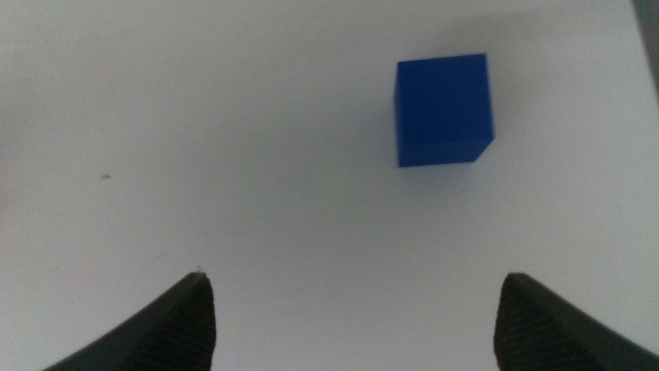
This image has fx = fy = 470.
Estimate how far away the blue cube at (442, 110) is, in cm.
25.5
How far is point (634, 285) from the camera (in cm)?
29.0
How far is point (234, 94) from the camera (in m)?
0.328
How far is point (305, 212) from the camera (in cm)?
31.0
